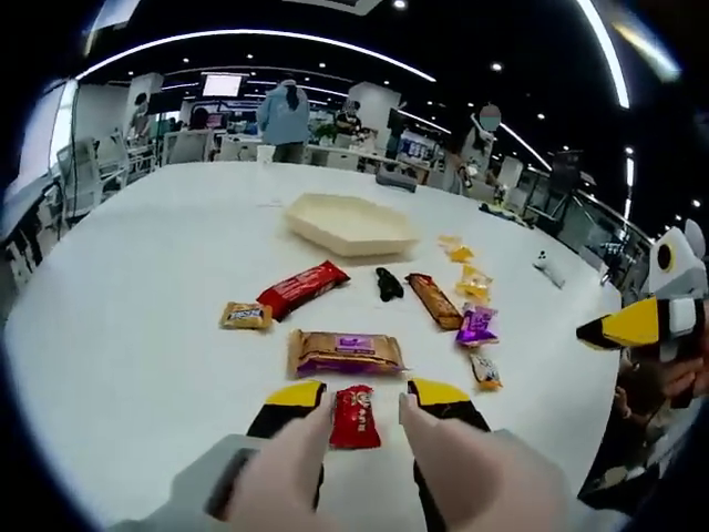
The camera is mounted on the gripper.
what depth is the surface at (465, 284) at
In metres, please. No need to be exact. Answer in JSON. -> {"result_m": 0.29}
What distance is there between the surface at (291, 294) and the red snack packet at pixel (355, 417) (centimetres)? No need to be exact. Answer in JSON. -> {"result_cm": 12}
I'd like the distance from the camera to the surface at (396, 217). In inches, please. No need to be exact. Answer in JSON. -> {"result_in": 16}
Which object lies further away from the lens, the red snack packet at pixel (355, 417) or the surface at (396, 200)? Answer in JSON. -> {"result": "surface at (396, 200)"}
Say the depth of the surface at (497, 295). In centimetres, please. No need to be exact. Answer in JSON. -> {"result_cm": 31}
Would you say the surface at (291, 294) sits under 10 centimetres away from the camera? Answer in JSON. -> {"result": false}
